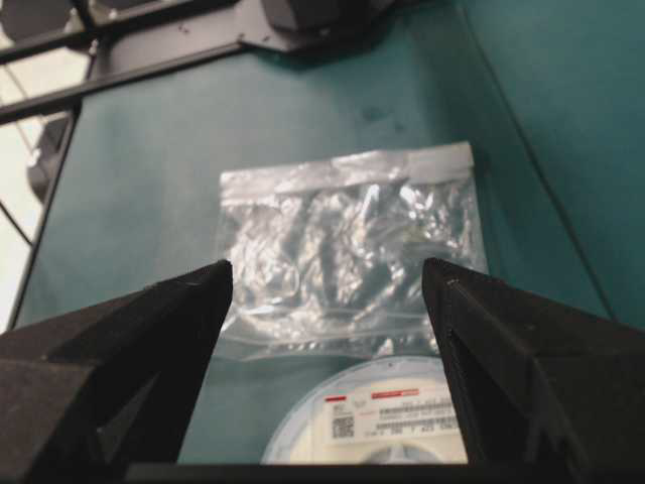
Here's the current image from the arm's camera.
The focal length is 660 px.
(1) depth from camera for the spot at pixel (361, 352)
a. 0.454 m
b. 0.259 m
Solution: a
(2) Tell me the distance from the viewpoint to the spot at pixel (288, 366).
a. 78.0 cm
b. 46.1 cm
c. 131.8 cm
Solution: b
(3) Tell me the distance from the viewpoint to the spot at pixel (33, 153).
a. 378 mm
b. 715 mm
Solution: b
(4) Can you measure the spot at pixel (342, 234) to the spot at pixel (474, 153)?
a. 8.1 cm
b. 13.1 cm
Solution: b
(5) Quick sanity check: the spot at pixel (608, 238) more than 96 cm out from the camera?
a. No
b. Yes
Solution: a
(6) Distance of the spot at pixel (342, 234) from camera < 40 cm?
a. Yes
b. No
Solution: b
